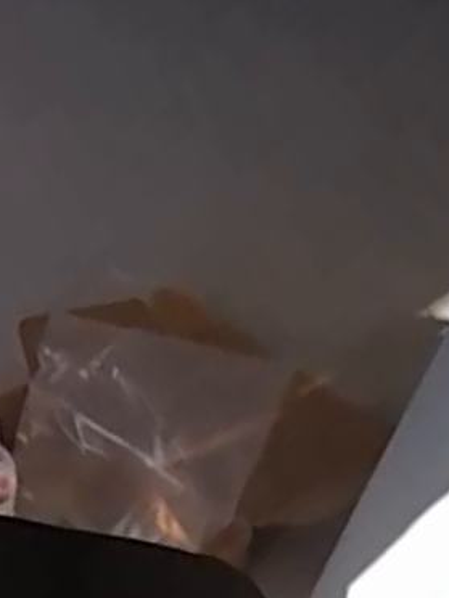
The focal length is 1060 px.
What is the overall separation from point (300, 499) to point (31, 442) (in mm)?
402

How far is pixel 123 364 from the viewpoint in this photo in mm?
1124

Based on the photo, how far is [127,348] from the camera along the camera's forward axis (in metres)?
1.13

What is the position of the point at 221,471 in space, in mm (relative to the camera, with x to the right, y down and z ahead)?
(-4, 175, 1058)

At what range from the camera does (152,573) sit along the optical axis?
424 millimetres

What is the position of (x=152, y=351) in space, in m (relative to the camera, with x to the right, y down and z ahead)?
(-0.077, 0.057, 1.138)

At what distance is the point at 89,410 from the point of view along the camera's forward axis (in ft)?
3.64

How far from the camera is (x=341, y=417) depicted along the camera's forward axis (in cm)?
132.8

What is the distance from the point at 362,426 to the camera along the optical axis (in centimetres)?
130.3

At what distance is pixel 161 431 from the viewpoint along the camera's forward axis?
3.559 ft

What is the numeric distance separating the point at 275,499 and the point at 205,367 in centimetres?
36.0

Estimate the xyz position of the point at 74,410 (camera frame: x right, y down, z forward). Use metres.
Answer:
(-0.155, 0.117, 1.106)

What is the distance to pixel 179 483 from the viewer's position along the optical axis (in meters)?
1.06

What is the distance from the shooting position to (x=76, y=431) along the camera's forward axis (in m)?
1.10
